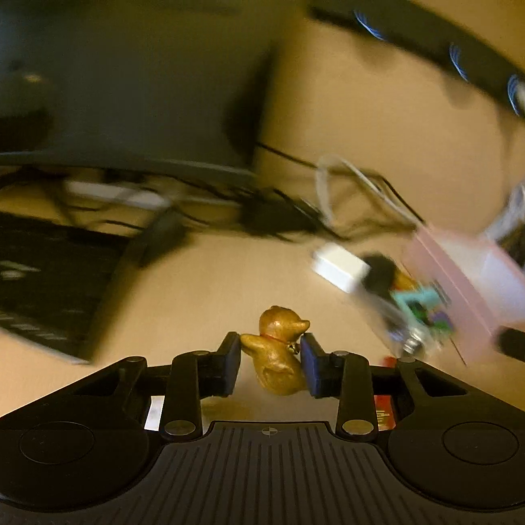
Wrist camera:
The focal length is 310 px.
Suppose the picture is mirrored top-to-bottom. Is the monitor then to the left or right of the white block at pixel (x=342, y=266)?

left

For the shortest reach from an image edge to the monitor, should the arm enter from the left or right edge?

left

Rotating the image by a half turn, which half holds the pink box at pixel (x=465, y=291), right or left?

left

